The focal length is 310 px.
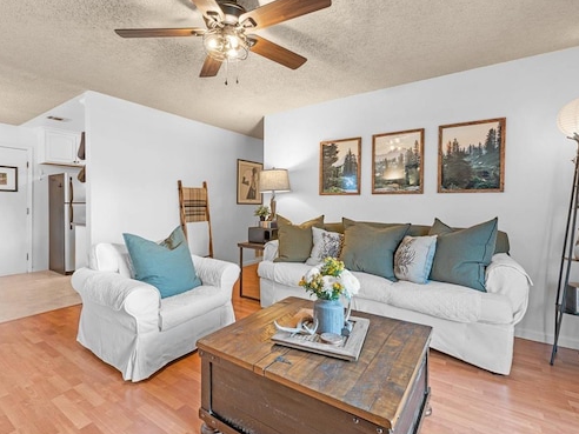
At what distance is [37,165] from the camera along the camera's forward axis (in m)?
4.80

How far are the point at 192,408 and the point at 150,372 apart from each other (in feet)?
1.41

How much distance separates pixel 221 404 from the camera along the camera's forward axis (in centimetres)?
145

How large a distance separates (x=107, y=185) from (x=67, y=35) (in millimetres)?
1660

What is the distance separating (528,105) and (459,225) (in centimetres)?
116

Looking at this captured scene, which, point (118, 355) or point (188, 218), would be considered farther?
point (188, 218)

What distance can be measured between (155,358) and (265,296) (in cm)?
145

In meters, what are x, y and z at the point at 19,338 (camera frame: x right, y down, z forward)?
(-2.27, 1.02, 2.42)

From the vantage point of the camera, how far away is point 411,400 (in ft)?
4.64

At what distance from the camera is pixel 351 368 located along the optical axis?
1318mm

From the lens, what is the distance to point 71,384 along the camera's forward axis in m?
1.85

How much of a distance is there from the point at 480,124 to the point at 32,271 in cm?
651

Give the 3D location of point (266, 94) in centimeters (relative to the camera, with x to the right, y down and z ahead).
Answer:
(-29, -141, 353)

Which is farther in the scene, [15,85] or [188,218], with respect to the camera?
[188,218]

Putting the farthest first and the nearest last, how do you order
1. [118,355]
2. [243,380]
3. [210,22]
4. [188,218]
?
[188,218], [118,355], [210,22], [243,380]

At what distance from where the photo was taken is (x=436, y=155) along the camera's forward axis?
325cm

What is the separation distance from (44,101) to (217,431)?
4.14m

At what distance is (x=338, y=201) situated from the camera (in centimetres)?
386

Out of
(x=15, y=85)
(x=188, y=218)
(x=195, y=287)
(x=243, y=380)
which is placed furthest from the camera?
(x=188, y=218)

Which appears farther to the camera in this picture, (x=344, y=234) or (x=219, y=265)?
(x=344, y=234)

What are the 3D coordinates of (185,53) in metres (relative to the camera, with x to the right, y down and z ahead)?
(-0.88, -1.36, 2.47)

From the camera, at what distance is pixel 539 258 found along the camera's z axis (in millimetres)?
2867

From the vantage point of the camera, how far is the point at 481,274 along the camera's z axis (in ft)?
7.86
